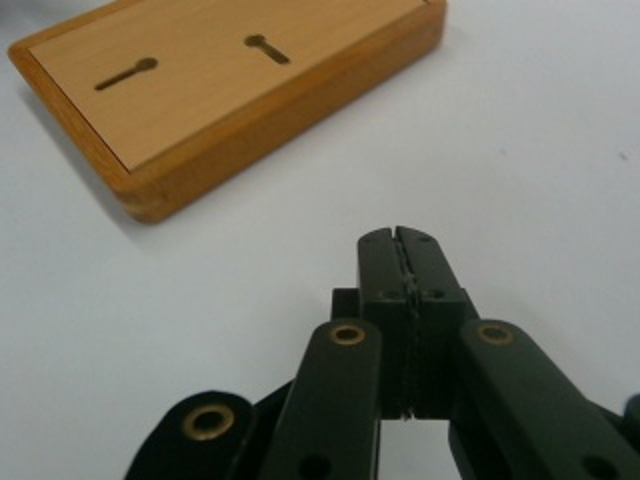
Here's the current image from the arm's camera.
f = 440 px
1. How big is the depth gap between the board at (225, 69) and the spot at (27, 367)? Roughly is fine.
About 41 millimetres.
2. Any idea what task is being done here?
Can't tell for sure; the gripper is closed with nothing clearly held, near a slotted wooden piece.
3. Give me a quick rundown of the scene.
A black gripper with its jaws closed comes in from the bottom of the frame over a plain pale surface. A wooden board with rounded corners and two keyhole-shaped slots sits at the upper left, partly cut off by the frame.
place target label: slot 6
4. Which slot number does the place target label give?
The label gives slot 6.
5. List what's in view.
A black gripper, a wooden board with keyhole-shaped slots, and a pale surface.
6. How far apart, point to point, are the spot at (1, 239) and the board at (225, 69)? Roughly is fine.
About 108 millimetres.
